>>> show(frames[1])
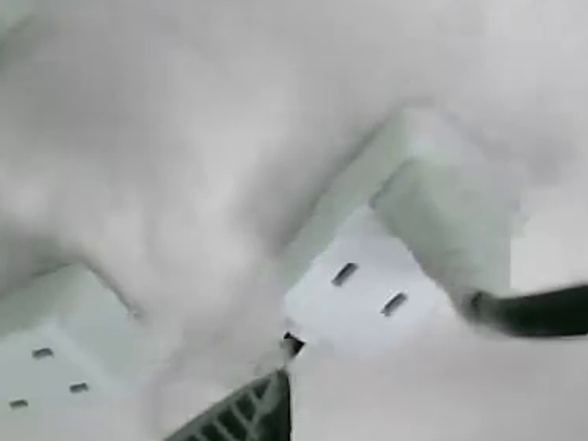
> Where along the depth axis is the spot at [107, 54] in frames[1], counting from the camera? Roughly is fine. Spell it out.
Fifteen centimetres.
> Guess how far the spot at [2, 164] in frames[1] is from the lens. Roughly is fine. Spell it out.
Seventeen centimetres.
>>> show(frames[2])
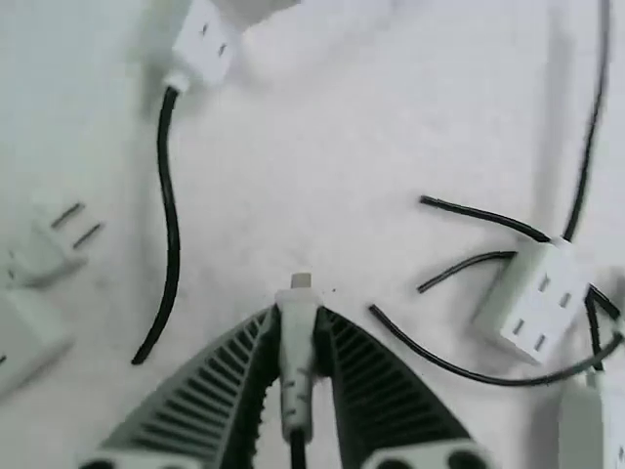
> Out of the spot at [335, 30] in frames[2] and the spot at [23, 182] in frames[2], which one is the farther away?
The spot at [335, 30] in frames[2].
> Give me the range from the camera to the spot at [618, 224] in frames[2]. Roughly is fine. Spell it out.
Twenty-three centimetres.
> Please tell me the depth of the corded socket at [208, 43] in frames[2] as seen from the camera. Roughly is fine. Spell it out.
Twenty centimetres.
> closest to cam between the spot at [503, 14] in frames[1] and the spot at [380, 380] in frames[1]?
The spot at [503, 14] in frames[1].
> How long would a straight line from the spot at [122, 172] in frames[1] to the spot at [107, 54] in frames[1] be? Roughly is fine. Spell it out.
Three centimetres.
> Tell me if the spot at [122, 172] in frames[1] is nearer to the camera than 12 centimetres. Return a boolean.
False
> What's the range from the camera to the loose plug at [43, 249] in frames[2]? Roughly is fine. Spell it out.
Nineteen centimetres.
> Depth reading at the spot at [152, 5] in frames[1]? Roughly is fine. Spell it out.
Fourteen centimetres.
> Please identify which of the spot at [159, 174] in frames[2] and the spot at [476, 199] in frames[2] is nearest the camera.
The spot at [159, 174] in frames[2].
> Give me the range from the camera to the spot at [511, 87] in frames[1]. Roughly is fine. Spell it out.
Fourteen centimetres.
